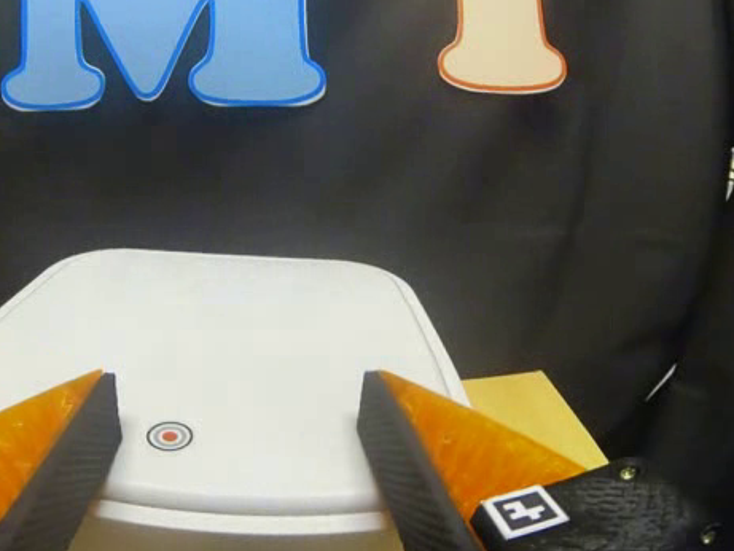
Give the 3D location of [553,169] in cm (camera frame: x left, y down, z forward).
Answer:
(-22.9, -13.0, 57.5)

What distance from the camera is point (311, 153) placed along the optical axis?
503mm

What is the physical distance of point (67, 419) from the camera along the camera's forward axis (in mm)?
117

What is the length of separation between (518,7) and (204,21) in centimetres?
34.5

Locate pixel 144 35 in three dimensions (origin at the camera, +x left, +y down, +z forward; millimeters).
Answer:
(209, -259, 405)

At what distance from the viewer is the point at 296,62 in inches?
17.92

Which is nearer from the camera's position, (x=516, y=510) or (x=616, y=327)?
(x=516, y=510)

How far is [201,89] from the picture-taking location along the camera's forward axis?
446 millimetres

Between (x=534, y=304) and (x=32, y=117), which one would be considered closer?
(x=32, y=117)

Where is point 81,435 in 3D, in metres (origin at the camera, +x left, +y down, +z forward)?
(0.070, 0.052, 0.113)

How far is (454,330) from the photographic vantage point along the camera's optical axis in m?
0.645

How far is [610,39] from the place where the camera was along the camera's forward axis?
520 mm

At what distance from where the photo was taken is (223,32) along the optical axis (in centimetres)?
42.4

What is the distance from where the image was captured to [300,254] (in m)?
0.552

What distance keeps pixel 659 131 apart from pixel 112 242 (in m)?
0.700

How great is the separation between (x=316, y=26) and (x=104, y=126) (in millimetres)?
245

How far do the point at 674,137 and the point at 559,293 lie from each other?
287mm

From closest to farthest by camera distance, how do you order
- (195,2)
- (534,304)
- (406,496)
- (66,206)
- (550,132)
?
(406,496), (195,2), (66,206), (550,132), (534,304)

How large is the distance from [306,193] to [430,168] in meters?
0.138

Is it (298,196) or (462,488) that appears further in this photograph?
(298,196)

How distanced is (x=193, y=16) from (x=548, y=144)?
0.424m

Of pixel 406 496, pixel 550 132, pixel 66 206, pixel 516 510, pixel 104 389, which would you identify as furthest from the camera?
pixel 550 132

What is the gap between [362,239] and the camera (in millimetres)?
559
